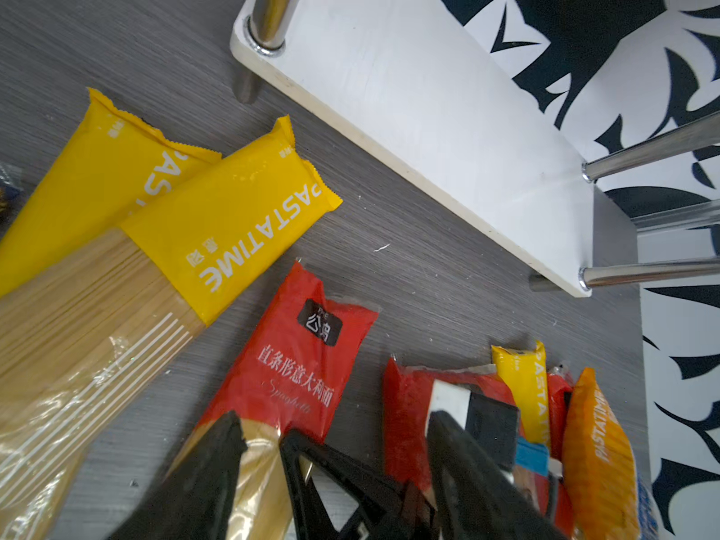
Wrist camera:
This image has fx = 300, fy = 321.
shift to point the fingers at the yellow PASTATIME pack near column 214, row 233 - Left 79 millimeters; up 10 millimeters.
the red spaghetti pack near column 283, row 387 side relative to gripper (left/right) - Left.
the yellow PASTATIME pack near column 214, row 233 distance along gripper axis - 131 millimeters.
jaw tips to the red spaghetti pack near column 283, row 387 forward along the approach axis - 90 millimeters.
